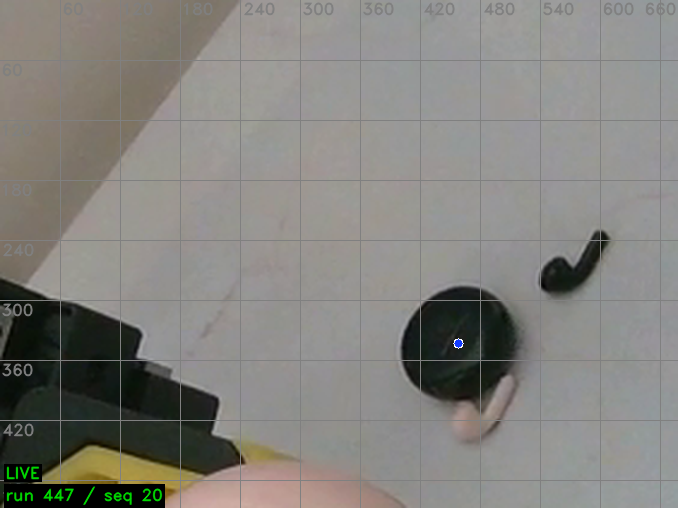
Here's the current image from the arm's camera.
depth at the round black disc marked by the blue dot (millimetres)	381
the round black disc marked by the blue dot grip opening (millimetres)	47
